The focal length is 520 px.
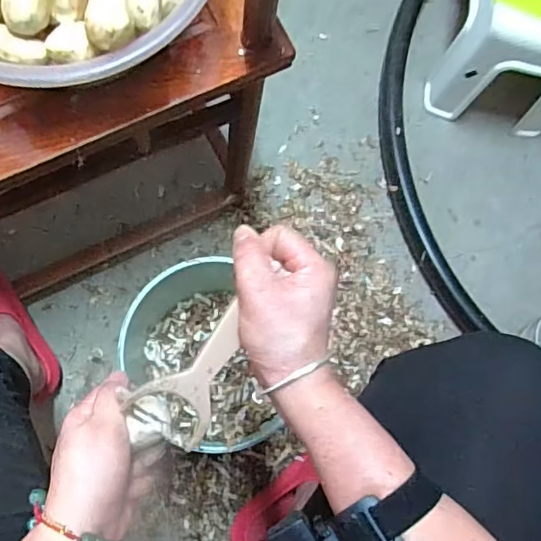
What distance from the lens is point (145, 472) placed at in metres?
0.35

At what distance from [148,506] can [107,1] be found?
0.67m

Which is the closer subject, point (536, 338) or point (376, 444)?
point (376, 444)

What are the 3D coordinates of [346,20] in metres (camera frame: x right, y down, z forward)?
(0.132, -0.448, 1.055)

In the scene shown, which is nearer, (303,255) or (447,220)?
(303,255)

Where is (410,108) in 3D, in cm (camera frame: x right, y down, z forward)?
(24.6, -28.3, 102.4)

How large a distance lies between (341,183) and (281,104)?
18.0 cm

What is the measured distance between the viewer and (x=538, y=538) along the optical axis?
0.38 meters

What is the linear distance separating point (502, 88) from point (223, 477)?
79.8 centimetres

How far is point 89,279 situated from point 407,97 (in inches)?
25.82

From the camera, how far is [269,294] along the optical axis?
32.1 cm

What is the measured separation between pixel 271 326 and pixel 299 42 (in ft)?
2.72

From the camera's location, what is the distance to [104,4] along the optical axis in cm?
42.8

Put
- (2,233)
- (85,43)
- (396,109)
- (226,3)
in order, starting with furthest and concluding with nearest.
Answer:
(396,109) → (2,233) → (226,3) → (85,43)

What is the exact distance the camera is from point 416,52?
107.9 centimetres

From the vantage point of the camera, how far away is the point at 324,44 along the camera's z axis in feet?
3.40

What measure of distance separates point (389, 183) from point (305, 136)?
6.76 inches

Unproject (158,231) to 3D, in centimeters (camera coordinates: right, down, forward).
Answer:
(-18.6, -6.0, 86.2)

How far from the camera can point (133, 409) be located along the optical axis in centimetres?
33.6

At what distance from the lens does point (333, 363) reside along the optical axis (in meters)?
0.86

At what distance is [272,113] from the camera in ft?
3.22

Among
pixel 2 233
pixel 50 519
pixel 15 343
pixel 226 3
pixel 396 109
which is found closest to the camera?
pixel 50 519

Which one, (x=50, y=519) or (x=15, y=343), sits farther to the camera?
(x=15, y=343)
